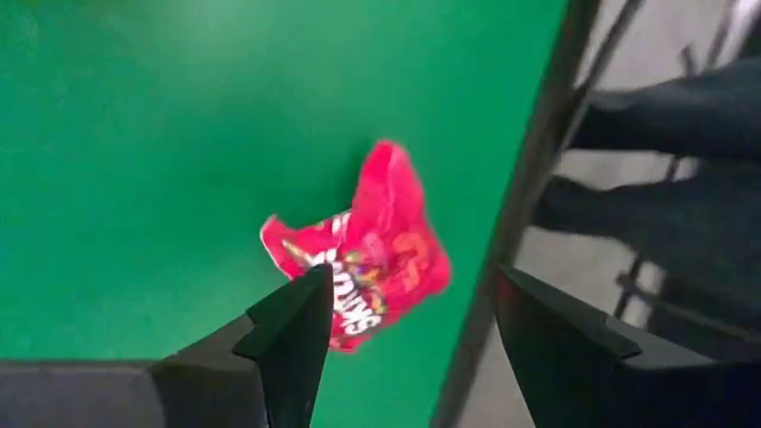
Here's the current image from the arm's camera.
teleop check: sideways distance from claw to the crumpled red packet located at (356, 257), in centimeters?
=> 2.0 cm left, more or less.
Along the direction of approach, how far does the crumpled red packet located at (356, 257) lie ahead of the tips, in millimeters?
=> Around 31 mm to go.
